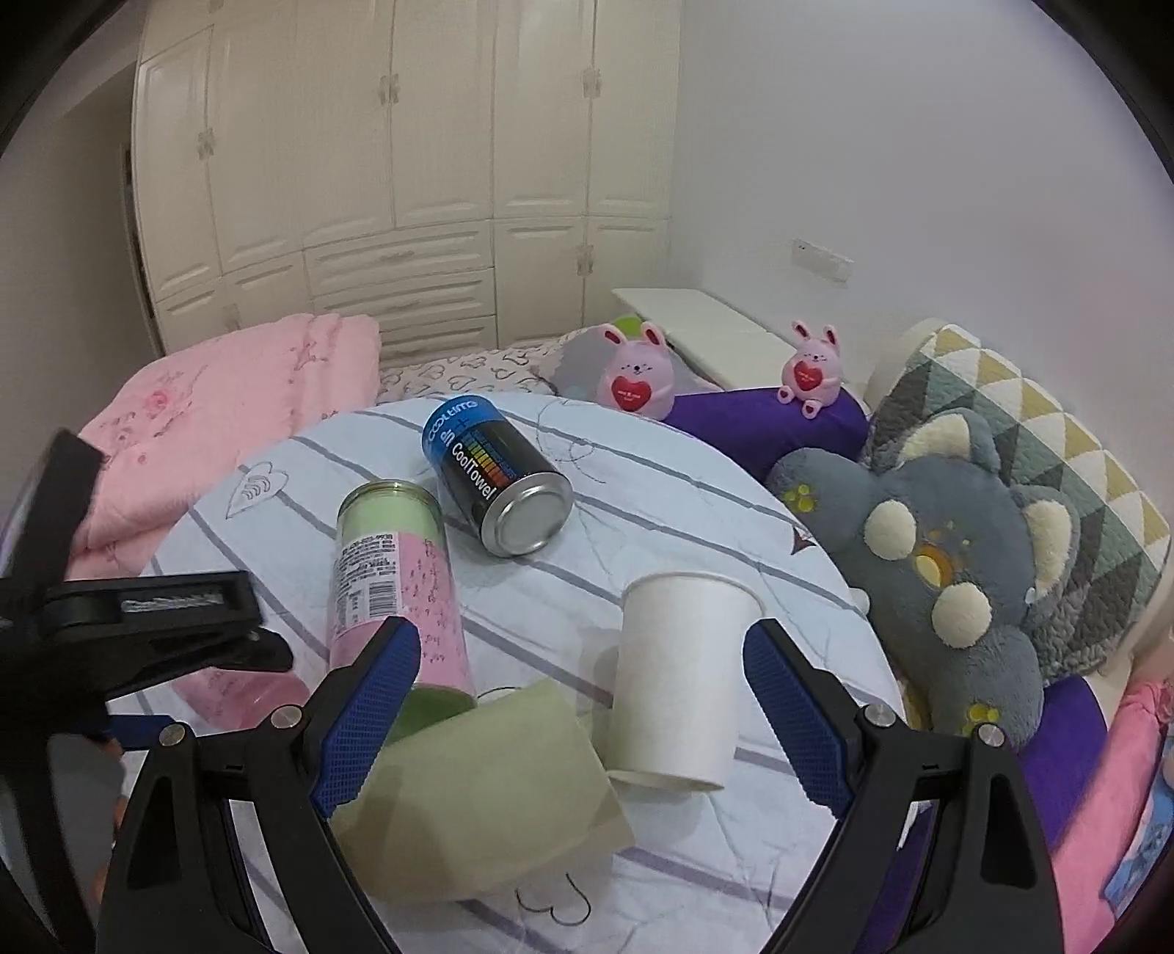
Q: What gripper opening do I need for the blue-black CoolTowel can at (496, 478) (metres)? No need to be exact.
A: 0.06 m
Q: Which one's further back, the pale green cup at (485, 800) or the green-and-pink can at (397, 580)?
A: The green-and-pink can
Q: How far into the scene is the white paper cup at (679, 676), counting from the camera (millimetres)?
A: 164 mm
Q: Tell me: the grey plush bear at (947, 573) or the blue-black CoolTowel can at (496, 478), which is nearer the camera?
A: The blue-black CoolTowel can
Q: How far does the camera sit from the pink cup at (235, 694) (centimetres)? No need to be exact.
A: 15 cm
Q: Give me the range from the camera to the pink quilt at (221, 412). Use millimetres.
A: 737 mm
